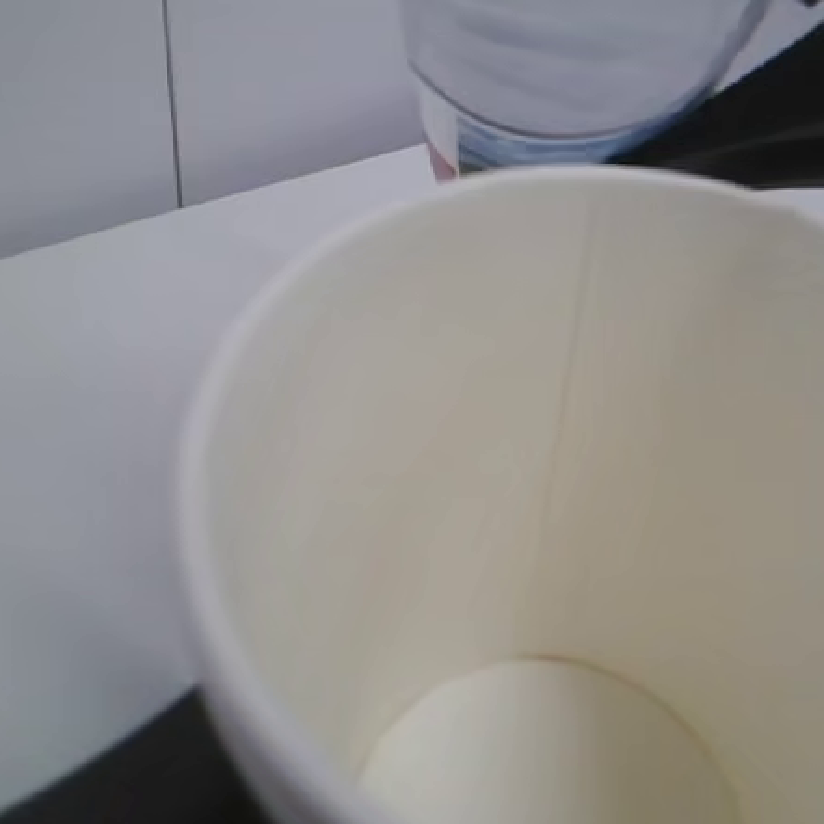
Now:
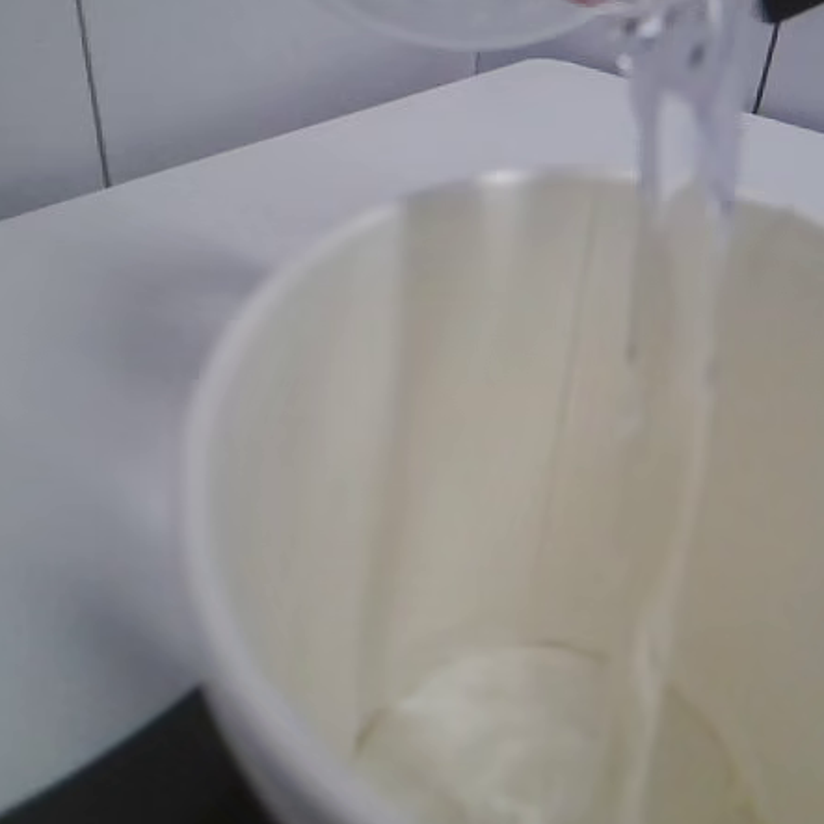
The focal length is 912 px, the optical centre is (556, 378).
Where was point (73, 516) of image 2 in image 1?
[156, 514]
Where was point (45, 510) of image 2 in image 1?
[130, 508]
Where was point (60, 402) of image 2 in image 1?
[141, 408]
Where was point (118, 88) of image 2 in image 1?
[196, 115]
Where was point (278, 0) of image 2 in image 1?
[347, 38]
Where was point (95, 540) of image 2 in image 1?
[177, 538]
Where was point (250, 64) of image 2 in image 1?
[317, 97]
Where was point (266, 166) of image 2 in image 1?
[329, 194]
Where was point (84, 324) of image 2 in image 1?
[162, 336]
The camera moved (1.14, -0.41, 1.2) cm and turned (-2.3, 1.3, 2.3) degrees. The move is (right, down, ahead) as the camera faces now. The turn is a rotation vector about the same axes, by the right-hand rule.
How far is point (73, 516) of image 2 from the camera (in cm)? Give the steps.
Match in image 1: (156, 514)
Lens distortion: small
With the camera's turn undone = (156, 514) rotated by (2.3, -1.3, -2.3) degrees = (138, 494)
Disparity in x = 138 - 73 = 65 px
Pixels from centre = 138 - 556 = -418 px
Depth = (focal length × move right - pixels from centre × move ahead) / disparity = (912 × 1.14 - (-418) × 1.2) / 65 = (1039.68 - (-501.6)) / 65 = 1541.28 / 65 = 23.7 cm
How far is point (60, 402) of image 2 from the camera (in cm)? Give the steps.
Match in image 1: (141, 408)
Lens distortion: small
With the camera's turn undone = (141, 408) rotated by (2.3, -1.3, -2.3) degrees = (117, 389)
Disparity in x = 117 - 60 = 57 px
Pixels from centre = 117 - 556 = -439 px
Depth = (focal length × move right - pixels from centre × move ahead) / disparity = (912 × 1.14 - (-439) × 1.2) / 57 = (1039.68 - (-526.8)) / 57 = 1566.48 / 57 = 27.5 cm
